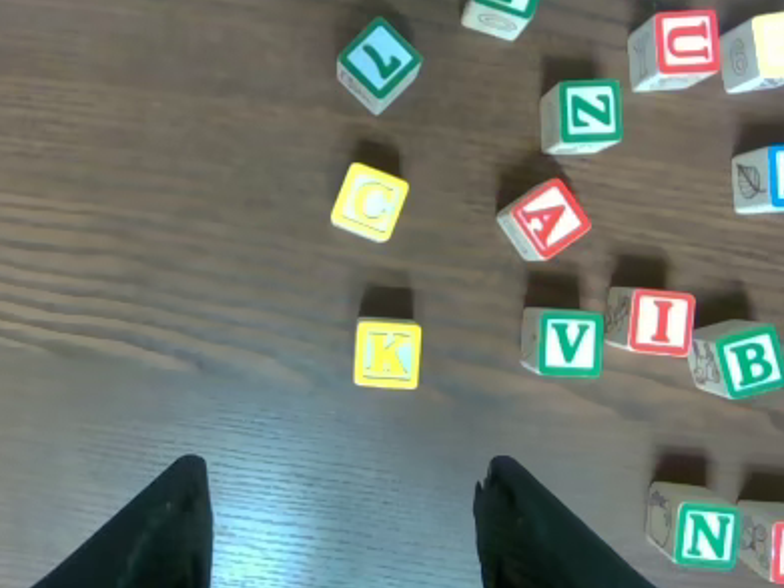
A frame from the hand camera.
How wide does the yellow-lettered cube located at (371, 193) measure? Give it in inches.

1.1 inches

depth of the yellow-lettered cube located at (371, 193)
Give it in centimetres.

I'd estimate 30.7 centimetres.

